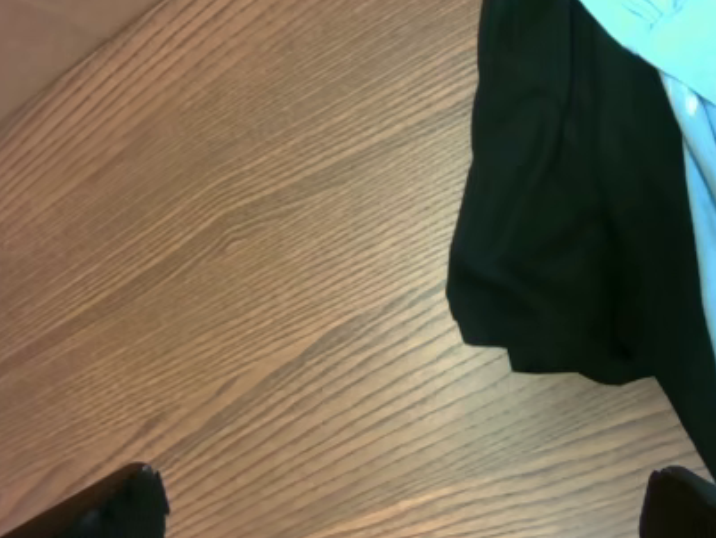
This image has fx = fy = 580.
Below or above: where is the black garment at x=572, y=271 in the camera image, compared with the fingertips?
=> above
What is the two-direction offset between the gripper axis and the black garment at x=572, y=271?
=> right: 91 mm, down: 53 mm
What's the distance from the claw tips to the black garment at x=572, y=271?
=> approx. 242 mm
